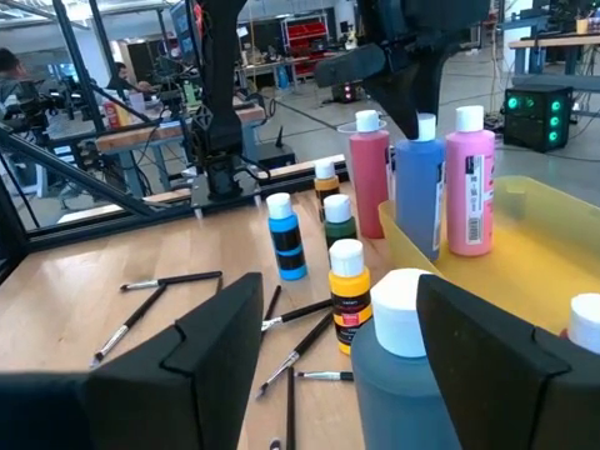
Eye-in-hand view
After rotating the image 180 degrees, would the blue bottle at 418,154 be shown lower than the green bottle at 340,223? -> yes
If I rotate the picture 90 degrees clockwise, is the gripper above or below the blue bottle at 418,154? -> above
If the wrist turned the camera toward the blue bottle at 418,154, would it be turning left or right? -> right
